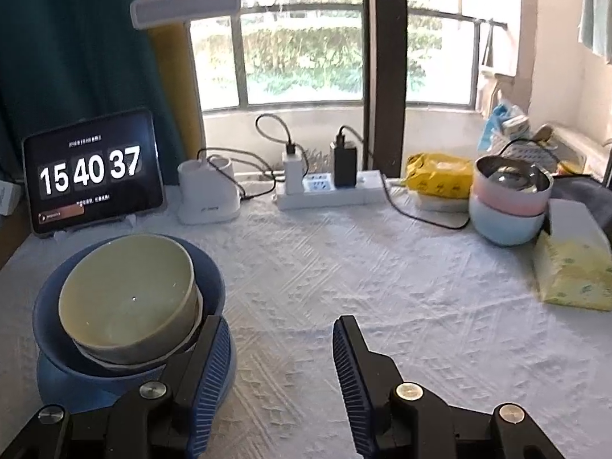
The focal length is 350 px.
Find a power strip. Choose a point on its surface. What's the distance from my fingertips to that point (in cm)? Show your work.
Where the fingertips would meet: at (282, 328), depth ≈ 12.9 cm
Power strip: at (317, 195), depth ≈ 55.0 cm
Forward = object depth − fingertip depth = 55.0 − 12.9 = 42.1 cm
Right of the fingertips ≈ 5.9 cm
Down from the fingertips ≈ -9.4 cm
Total distance = √(forward² + right² + down²) = √(42.1² + 5.9² + (-9.4)²) = 43.5 cm
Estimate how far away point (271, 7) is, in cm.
169.0
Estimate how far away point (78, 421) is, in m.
0.067
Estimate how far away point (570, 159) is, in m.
1.625
